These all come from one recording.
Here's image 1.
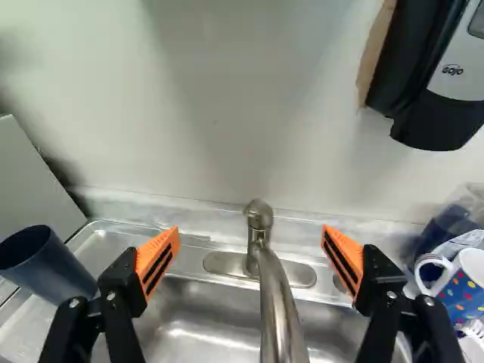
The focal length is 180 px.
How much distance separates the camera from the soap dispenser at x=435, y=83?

186 millimeters

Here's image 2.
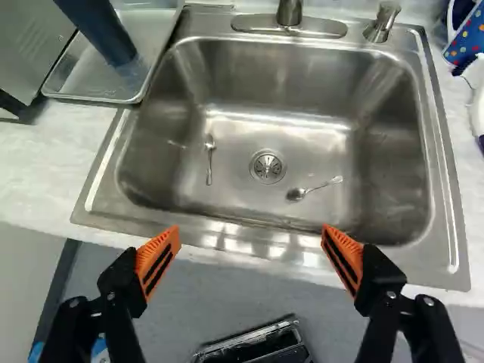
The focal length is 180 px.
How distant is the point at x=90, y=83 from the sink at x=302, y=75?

496 millimeters

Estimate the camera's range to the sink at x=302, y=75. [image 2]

458 millimeters

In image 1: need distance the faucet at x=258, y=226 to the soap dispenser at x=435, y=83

282 millimeters

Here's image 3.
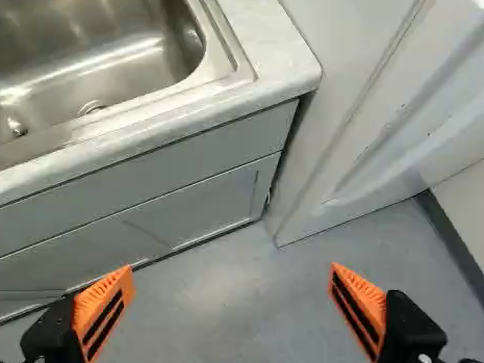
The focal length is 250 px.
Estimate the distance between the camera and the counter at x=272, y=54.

401 millimeters

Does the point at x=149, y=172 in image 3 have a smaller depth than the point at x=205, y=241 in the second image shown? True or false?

false

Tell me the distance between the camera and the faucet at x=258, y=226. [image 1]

310 millimeters

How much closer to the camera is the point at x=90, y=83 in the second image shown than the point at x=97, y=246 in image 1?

86 millimeters

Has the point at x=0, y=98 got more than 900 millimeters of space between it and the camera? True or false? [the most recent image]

false

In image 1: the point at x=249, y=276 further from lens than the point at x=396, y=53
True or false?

true

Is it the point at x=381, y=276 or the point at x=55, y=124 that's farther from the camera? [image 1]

the point at x=55, y=124

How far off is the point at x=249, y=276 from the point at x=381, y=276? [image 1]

332 millimeters

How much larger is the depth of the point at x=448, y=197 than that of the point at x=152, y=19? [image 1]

90 millimeters

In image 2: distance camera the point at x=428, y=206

280 millimeters

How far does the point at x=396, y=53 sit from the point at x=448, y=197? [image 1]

315 millimeters

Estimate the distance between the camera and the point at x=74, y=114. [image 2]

368 millimeters

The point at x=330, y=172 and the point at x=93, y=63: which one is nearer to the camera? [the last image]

the point at x=330, y=172

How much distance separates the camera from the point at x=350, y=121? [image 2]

533 millimeters

